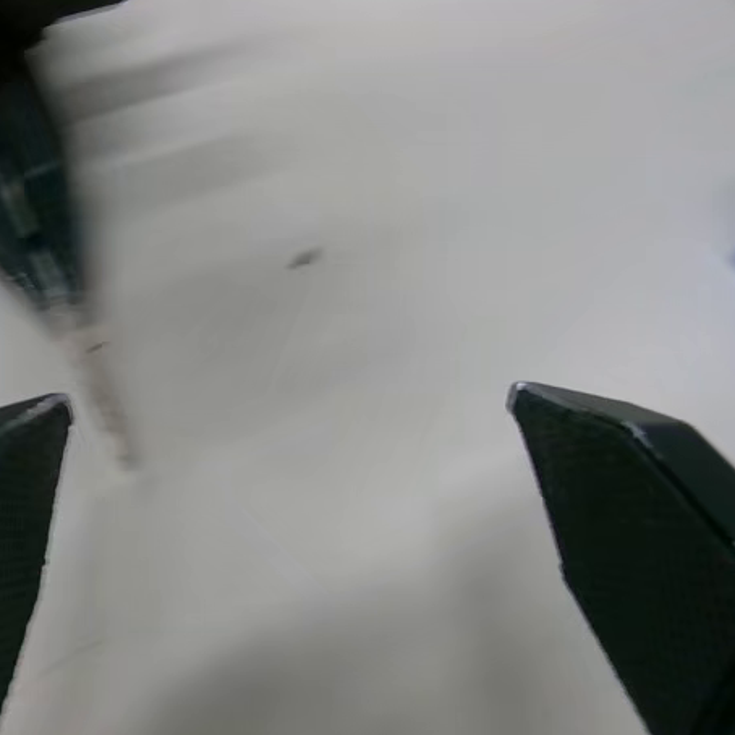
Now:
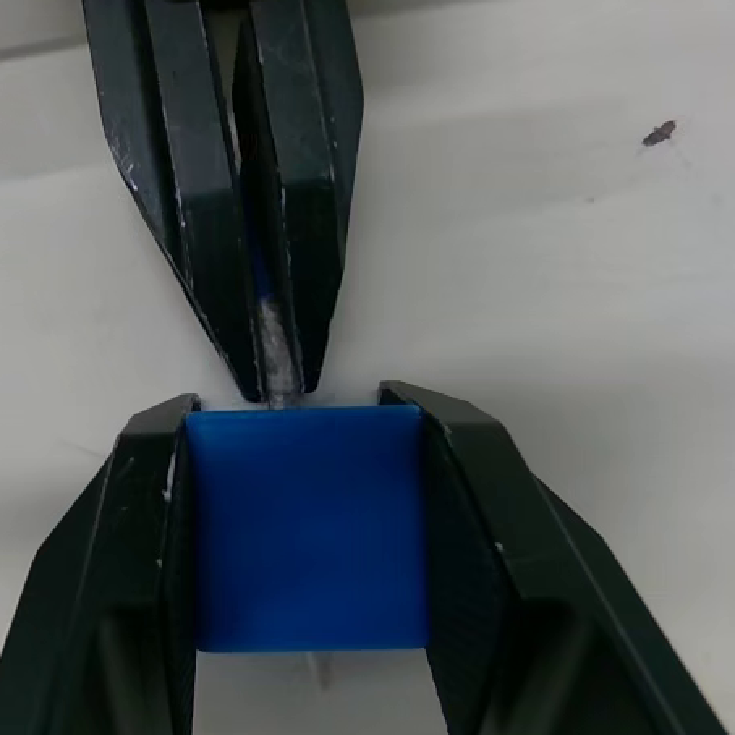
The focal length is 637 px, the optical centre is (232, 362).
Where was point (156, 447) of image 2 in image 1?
on the gripper
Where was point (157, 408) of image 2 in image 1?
on the gripper
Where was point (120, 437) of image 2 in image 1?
on the gripper
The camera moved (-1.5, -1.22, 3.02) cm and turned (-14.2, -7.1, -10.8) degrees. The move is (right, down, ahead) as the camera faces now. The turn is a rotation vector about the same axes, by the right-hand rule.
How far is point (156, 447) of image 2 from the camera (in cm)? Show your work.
Match in image 1: it moves with the camera, so can't triangulate
Depth: about 7.5 cm
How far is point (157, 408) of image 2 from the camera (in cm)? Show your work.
Match in image 1: it moves with the camera, so can't triangulate
Depth: about 9.0 cm
